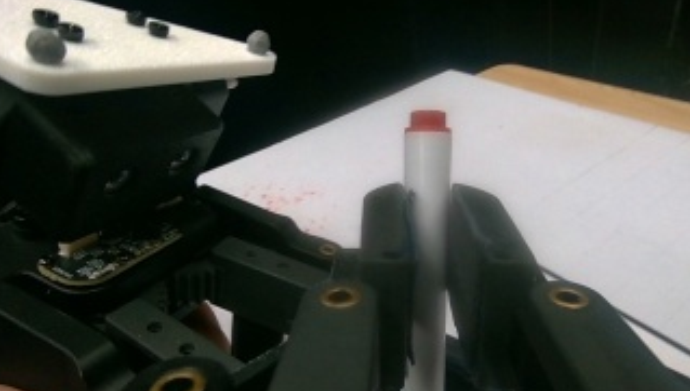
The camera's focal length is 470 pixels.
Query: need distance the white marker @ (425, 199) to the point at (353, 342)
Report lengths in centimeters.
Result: 4.0
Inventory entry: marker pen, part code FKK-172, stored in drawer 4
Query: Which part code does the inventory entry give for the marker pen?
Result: The part code given for the marker pen is FKK-172.
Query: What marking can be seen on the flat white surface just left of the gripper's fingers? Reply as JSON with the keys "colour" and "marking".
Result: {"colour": "red", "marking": "scattered small specks"}
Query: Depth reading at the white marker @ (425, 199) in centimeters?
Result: 9.3
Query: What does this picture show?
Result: A black robotic gripper holds an upright white marker with a red end in front of a flat white surface, with a dark background behind.
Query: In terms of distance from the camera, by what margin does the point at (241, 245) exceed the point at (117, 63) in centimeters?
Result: 3.9
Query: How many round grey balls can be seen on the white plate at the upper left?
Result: There are two round grey balls on the white plate.
